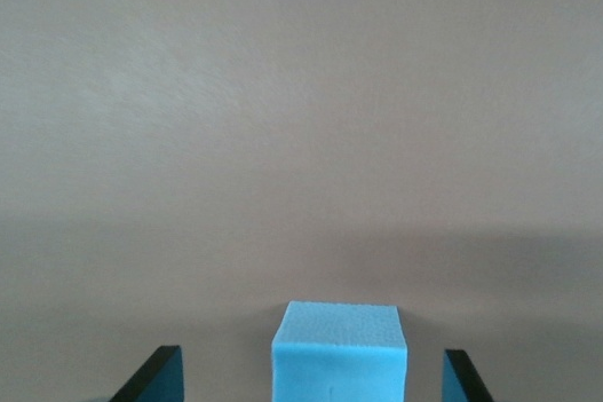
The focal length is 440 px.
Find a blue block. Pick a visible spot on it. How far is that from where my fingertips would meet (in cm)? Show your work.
Where the fingertips would meet: pixel (317, 358), depth ≈ 16.4 cm
Blue block: pixel (339, 355), depth ≈ 19.0 cm
Ahead = object depth − fingertip depth = 19.0 − 16.4 = 2.6 cm
Right of the fingertips ≈ 0.8 cm
Down from the fingertips ≈ 0.8 cm
Distance = √(ahead² + right² + down²) = √(2.6² + 0.8² + 0.8²) = 2.8 cm
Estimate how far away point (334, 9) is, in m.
0.233
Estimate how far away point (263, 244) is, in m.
0.244
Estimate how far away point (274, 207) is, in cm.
24.2
